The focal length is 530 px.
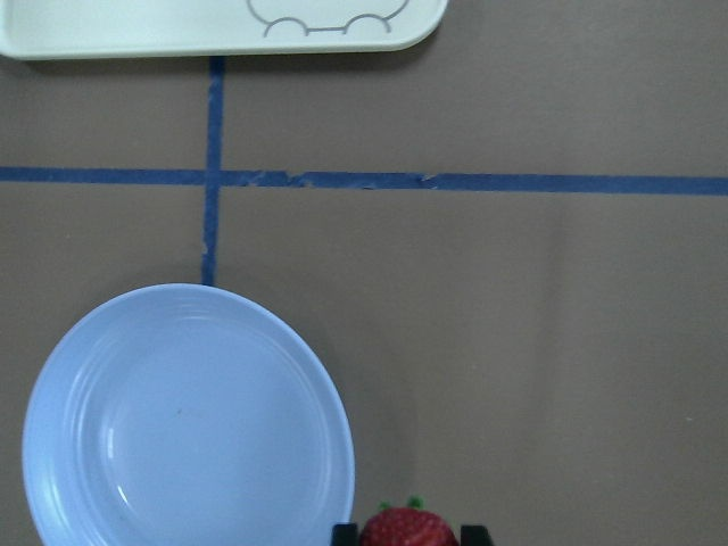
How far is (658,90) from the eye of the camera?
28.8 centimetres

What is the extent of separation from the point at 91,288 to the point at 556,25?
1.068ft

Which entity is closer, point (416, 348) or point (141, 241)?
point (416, 348)

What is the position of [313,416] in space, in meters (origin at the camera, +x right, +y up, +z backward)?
(-0.030, -0.085, -0.306)

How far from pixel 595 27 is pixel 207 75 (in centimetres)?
23.2

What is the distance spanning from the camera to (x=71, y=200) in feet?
1.127

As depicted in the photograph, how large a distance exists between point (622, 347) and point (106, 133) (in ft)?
1.114

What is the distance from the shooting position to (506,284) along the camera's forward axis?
0.981 ft

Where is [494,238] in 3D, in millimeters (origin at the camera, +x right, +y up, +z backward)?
(74, 19, -301)

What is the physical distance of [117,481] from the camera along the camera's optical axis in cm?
32.8

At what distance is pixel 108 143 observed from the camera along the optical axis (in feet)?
1.116

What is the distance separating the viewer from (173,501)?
0.322 m

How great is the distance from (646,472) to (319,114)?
0.901 ft

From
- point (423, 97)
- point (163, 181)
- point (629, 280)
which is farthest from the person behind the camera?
point (163, 181)

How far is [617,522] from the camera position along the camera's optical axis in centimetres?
28.5

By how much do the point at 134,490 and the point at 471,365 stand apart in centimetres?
22.2

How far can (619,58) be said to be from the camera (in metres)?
0.292

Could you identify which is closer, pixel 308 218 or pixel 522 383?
pixel 522 383

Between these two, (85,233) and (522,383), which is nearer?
(522,383)

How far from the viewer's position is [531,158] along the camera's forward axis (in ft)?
0.980

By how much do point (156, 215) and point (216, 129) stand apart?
6.7 centimetres

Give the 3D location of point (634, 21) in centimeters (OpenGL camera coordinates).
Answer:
(15.0, 13.9, -29.2)

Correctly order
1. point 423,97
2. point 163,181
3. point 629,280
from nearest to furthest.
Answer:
point 629,280, point 423,97, point 163,181
